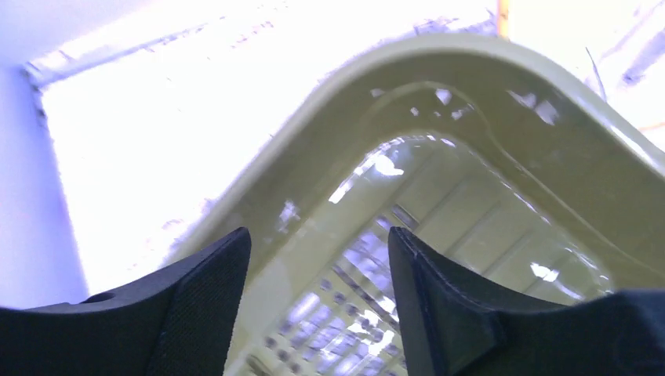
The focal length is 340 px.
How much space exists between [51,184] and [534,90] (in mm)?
485

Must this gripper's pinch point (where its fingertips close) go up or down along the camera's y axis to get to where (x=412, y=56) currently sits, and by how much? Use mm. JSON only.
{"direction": "up", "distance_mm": 75}

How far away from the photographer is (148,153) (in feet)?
1.148

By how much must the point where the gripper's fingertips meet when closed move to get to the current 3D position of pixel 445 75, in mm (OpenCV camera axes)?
(59, -74, 12)

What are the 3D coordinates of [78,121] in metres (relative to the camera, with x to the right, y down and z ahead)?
(-0.281, -0.078, 0.366)

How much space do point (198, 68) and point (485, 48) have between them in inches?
11.54

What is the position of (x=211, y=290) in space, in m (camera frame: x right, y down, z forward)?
(-0.037, 0.029, 0.099)

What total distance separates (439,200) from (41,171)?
437 mm

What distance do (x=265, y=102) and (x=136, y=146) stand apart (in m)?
0.148

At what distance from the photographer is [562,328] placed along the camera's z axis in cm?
4.3

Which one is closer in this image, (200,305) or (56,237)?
(200,305)

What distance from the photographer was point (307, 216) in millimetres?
301

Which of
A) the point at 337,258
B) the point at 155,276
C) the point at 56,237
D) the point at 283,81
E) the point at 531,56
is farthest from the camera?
the point at 56,237

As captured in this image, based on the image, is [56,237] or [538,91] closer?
[538,91]

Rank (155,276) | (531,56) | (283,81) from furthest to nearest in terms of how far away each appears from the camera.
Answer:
(283,81) > (531,56) > (155,276)

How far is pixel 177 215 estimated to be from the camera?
344 mm

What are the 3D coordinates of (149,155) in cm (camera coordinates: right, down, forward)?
(-19.3, -3.8, 35.0)

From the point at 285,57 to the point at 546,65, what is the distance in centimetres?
24.5

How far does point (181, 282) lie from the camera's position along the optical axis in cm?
8.5

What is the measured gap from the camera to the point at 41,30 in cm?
35.3

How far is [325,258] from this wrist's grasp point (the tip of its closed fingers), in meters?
0.157

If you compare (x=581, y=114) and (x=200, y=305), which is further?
(x=581, y=114)

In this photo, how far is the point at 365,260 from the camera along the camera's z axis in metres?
0.296

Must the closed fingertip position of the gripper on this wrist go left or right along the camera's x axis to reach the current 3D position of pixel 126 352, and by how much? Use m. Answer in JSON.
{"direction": "left", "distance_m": 0.030}

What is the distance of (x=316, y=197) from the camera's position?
299mm

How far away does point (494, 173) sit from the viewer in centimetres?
29.2

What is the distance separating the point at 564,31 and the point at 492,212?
148mm
